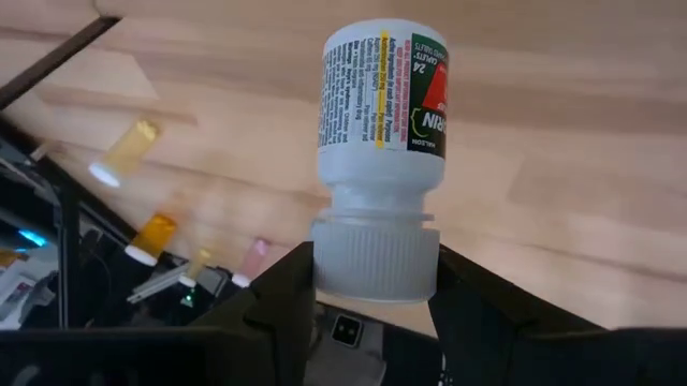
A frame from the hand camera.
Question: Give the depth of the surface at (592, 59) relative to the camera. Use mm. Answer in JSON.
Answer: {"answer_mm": 146}

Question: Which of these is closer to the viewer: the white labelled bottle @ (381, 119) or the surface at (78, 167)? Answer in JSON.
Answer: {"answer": "white labelled bottle @ (381, 119)"}

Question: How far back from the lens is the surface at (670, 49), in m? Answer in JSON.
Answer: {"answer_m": 0.134}

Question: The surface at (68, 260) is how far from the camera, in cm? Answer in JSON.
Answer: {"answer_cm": 55.6}

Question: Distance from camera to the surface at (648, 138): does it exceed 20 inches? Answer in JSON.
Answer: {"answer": false}

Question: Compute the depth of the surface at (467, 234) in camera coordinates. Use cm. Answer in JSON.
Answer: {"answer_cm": 28.5}

